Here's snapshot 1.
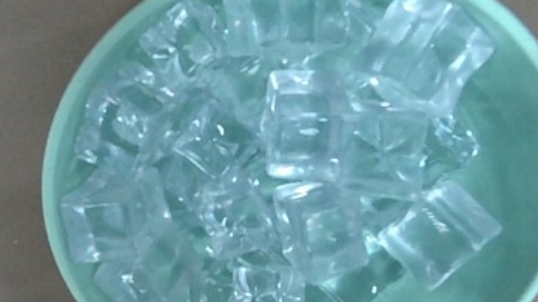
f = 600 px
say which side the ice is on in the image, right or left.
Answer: right
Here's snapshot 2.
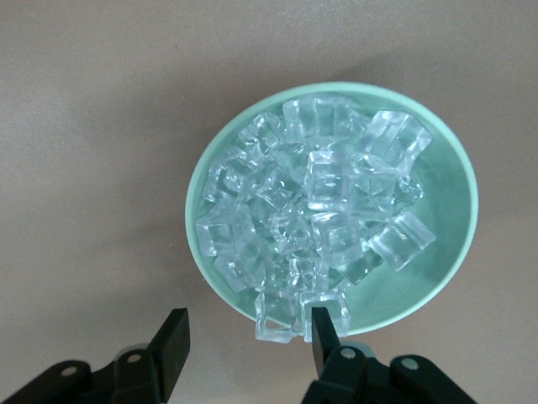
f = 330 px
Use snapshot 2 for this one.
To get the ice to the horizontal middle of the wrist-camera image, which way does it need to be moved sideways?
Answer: left
